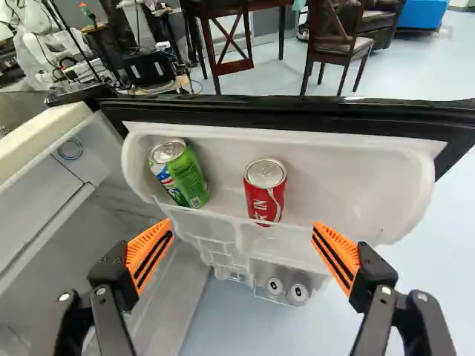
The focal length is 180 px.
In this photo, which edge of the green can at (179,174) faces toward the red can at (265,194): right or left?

right

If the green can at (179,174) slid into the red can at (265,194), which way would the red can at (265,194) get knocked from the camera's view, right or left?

right

